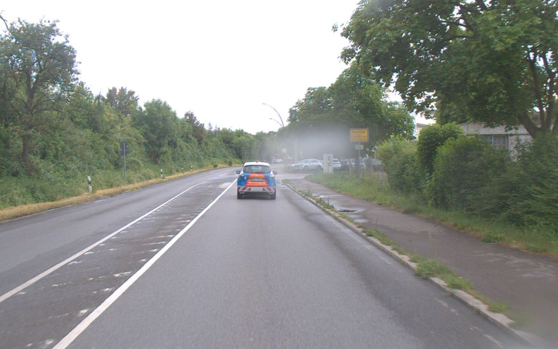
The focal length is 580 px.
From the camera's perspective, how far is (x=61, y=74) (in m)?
29.4

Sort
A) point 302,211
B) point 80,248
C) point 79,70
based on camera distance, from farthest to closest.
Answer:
1. point 79,70
2. point 302,211
3. point 80,248

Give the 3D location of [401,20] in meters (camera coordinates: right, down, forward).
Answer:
(2.86, -3.44, 13.62)

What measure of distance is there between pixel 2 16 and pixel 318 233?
13.0 m

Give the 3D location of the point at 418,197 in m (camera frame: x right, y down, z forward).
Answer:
(4.94, 0.77, 20.86)

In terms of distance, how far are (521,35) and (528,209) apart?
3660 millimetres

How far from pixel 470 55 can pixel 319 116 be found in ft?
135

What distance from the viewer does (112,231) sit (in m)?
13.7

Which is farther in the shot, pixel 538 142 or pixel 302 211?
pixel 302 211

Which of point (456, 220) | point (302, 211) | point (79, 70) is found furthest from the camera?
point (79, 70)

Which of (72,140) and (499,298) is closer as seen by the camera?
(499,298)

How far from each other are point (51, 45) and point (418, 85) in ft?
63.7

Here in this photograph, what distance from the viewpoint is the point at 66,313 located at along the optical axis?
20.0 feet

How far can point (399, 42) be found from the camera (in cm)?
1436

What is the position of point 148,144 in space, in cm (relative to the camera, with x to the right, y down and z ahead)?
(-1550, -345, 6912)

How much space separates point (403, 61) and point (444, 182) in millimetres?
6003

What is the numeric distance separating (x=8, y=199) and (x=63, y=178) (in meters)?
7.74

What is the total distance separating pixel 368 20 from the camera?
44.9ft

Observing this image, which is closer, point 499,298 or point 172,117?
point 499,298

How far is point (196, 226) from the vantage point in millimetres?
14363

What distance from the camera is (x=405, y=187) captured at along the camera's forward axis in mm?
23735

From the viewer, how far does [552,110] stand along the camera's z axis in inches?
588

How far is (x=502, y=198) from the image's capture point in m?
14.1
